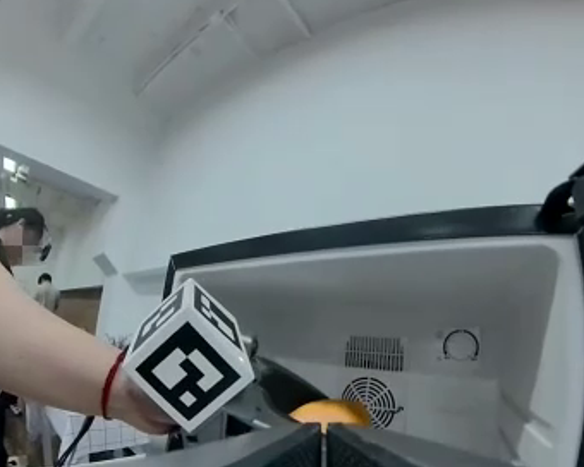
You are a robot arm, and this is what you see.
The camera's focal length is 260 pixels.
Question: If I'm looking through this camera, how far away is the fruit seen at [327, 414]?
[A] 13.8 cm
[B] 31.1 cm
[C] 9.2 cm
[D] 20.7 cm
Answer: [D]

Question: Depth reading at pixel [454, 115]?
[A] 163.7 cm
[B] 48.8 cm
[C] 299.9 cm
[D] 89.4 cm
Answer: [D]

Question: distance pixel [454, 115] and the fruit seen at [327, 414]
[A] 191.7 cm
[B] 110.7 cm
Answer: [B]

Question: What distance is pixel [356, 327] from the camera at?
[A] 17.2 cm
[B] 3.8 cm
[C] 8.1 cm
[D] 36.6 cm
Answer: [D]

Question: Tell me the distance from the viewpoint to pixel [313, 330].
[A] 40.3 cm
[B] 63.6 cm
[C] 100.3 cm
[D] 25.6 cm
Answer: [A]

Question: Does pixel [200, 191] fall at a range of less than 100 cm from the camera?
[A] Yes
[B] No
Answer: [B]

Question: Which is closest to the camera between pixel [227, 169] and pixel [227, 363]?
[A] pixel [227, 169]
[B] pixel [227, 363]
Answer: [B]

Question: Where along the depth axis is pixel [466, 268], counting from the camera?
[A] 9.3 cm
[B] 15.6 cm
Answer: [B]

